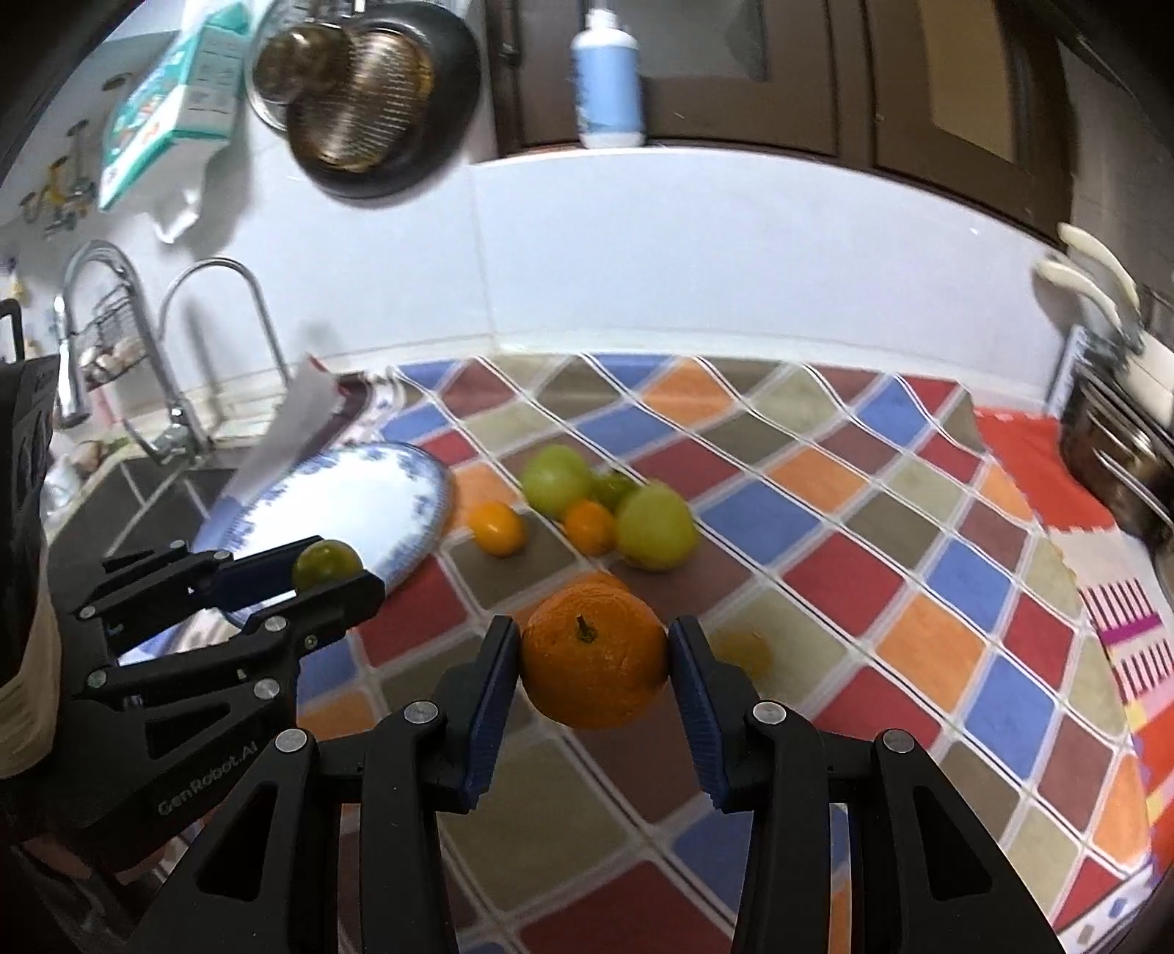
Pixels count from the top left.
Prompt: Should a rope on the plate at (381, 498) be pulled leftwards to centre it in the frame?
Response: no

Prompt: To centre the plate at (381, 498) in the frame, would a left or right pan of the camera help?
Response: left

